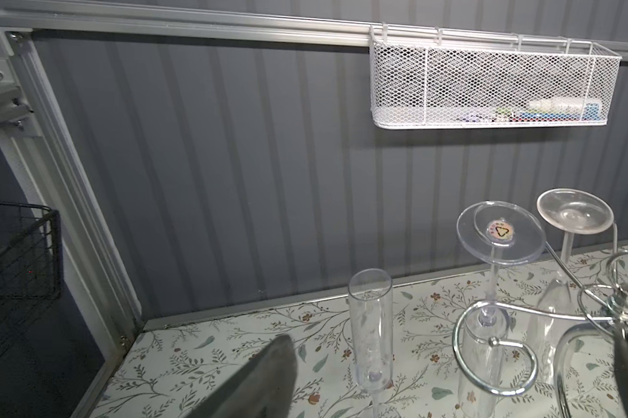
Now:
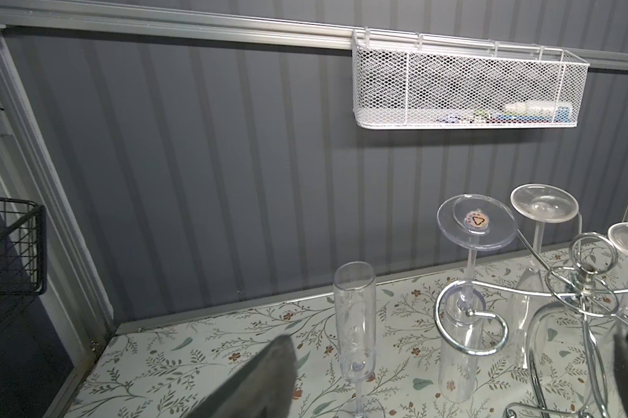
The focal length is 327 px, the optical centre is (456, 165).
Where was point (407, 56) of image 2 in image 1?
[426, 52]
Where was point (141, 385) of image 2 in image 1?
[165, 383]
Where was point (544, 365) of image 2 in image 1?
[570, 378]
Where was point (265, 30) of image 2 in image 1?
[282, 28]
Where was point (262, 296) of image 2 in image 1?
[283, 295]
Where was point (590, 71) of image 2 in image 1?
[622, 64]
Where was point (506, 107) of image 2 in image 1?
[530, 104]
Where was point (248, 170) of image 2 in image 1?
[267, 170]
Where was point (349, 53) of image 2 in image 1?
[366, 50]
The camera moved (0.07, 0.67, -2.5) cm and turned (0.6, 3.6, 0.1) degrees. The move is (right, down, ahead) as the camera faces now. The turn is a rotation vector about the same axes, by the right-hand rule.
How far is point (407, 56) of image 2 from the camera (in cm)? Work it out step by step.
Match in image 1: (426, 52)
Lens distortion: small, but non-square pixels can throw off triangulation
Estimated depth ≈ 44.9 cm
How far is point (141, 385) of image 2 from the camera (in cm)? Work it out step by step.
Match in image 1: (165, 383)
Lens distortion: small, but non-square pixels can throw off triangulation
Estimated depth ≈ 47.2 cm
